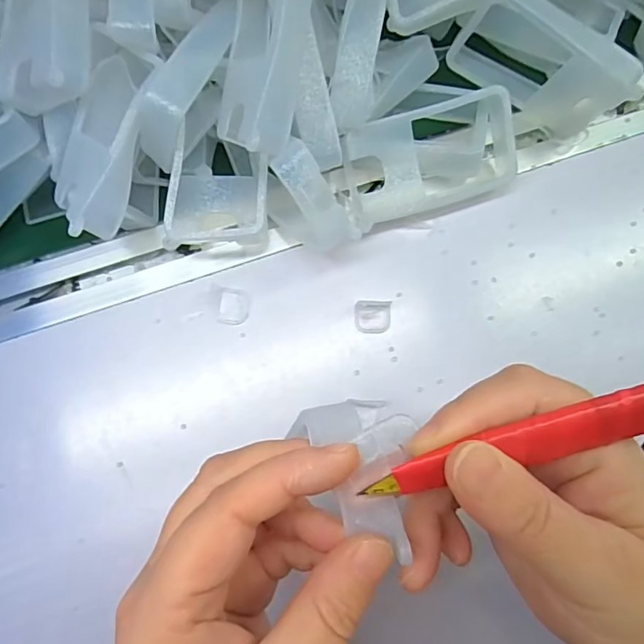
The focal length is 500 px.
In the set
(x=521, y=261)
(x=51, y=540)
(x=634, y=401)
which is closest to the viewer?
(x=634, y=401)

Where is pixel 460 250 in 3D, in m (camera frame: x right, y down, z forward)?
(0.081, -0.042, 0.293)

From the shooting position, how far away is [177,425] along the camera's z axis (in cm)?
27.0

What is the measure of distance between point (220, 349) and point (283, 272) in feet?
0.186

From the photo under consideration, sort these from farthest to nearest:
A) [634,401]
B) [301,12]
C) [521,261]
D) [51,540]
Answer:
[521,261] > [51,540] > [301,12] > [634,401]

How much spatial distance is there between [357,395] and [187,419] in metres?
0.093

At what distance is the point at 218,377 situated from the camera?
0.274 metres

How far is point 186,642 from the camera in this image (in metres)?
0.130

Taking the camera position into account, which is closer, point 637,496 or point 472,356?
point 637,496

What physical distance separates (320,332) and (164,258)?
10.5cm

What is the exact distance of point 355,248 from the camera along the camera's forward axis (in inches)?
11.46

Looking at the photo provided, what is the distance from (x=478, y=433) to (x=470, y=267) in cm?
16.4

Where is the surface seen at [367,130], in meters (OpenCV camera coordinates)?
(0.025, -0.103, 0.271)

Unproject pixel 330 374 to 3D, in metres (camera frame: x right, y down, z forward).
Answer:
(0.005, 0.029, 0.276)

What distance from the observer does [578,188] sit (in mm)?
304

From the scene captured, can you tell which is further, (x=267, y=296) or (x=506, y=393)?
(x=267, y=296)

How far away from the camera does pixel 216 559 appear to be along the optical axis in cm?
13.5

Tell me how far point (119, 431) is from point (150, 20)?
0.676 ft

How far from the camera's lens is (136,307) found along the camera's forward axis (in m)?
0.286

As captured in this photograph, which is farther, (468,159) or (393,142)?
(468,159)

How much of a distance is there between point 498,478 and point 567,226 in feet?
0.696

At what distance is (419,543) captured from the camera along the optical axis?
16.0 centimetres

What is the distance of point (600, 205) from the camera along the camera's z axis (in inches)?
11.89
